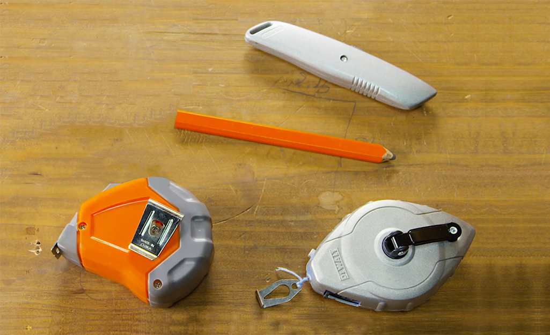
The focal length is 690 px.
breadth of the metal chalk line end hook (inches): 0.7
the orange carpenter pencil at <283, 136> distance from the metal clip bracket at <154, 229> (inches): 5.1
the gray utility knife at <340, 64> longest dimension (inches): 6.3
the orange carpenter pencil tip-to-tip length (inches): 7.1
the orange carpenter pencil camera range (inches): 21.9
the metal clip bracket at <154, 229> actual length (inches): 1.5
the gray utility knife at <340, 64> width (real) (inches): 1.3
